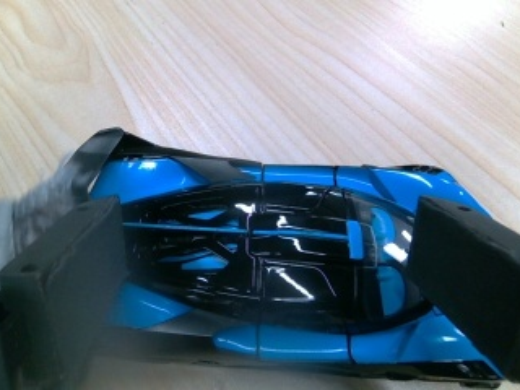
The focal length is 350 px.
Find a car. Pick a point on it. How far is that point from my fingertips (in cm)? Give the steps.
Where the fingertips would meet: pixel (263, 215), depth ~ 11.2 cm
Car: pixel (267, 285), depth ~ 9.4 cm
Ahead = object depth - fingertip depth = 9.4 - 11.2 = -1.8 cm
Right of the fingertips ~ 0.0 cm
Down from the fingertips ~ 1.7 cm
Straight-line distance = sqrt(ahead**2 + right**2 + down**2) = sqrt((-1.8)**2 + 0.0**2 + 1.7**2) = 2.5 cm
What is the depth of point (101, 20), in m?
0.198
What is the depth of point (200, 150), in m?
0.154
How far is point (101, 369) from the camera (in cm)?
11.1
